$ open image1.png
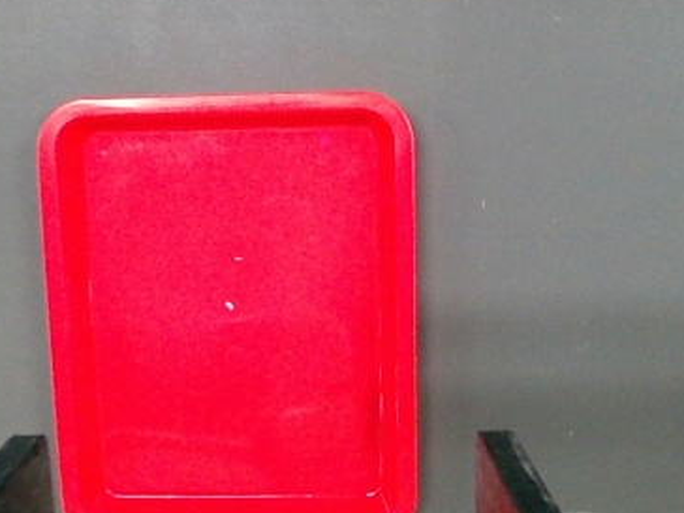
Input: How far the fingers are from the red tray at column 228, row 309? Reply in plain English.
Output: Close to 15.3 inches.
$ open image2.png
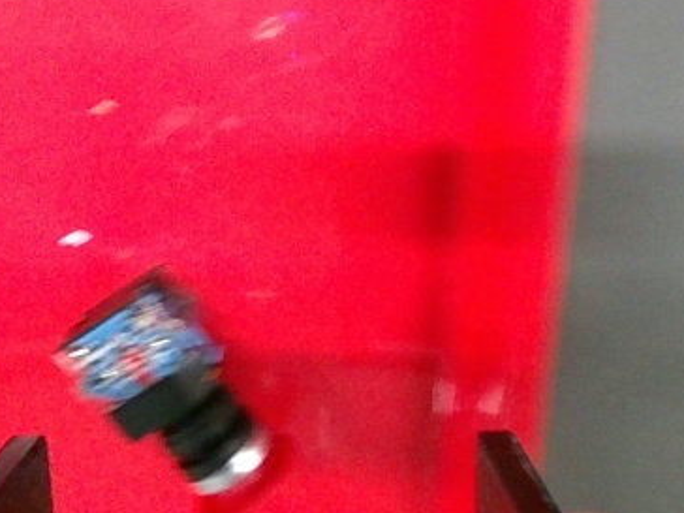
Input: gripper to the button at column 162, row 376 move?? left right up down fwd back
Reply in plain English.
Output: About 1.3 inches to the left, 0.3 inches up and 1.9 inches forward.
